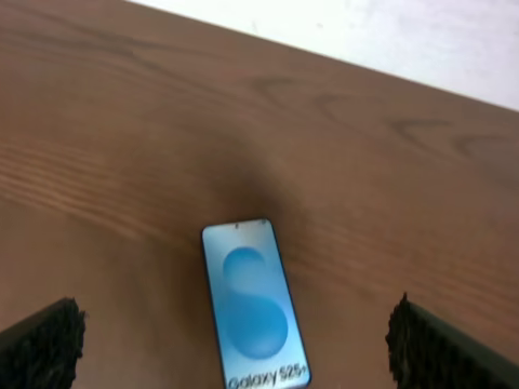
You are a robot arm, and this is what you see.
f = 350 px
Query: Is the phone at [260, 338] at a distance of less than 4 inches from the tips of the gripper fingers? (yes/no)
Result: No
